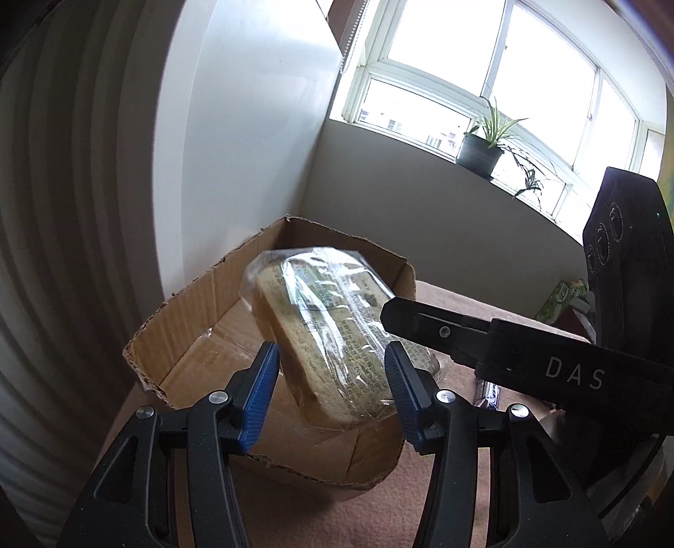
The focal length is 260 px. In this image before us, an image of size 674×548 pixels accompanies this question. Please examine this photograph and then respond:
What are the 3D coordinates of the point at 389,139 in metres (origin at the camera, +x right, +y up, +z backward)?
(0.166, 0.405, -0.658)

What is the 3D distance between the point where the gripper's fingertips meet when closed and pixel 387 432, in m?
0.071

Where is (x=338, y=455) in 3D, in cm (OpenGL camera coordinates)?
(0.5, -12.7, -15.6)

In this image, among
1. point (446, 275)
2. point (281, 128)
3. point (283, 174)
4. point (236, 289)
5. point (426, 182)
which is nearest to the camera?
point (236, 289)

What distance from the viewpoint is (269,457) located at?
0.143 meters

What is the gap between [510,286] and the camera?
85.6 centimetres

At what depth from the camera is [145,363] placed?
0.132 m

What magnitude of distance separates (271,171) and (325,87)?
32.1 centimetres

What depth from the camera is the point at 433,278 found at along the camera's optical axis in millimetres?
880

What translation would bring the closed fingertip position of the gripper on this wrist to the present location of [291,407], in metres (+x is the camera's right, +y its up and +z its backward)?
(-0.031, -0.062, -0.048)

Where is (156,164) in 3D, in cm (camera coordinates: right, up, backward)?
(-10.9, 7.1, -12.2)

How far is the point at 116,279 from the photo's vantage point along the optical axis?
182 mm

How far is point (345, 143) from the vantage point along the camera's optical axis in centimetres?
68.1

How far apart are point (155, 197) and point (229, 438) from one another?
5.90 inches

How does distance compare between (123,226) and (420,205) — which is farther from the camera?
(420,205)

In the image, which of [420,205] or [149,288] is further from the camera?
[420,205]

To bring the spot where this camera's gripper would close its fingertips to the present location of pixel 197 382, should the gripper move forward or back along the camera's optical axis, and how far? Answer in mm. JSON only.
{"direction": "forward", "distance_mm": 37}

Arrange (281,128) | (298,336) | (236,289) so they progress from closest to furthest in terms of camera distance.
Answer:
(298,336), (236,289), (281,128)

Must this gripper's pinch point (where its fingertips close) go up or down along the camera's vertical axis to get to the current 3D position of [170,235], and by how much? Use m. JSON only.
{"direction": "up", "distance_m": 0.069}

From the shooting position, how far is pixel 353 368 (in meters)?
0.106

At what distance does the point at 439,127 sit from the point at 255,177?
1388 mm

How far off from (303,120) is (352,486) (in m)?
0.554

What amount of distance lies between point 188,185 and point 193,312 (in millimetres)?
103

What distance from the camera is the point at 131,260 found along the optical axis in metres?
0.164

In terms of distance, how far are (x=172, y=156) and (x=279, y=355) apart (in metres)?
0.145

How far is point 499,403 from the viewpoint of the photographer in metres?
0.230

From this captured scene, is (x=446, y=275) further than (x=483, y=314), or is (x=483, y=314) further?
(x=446, y=275)
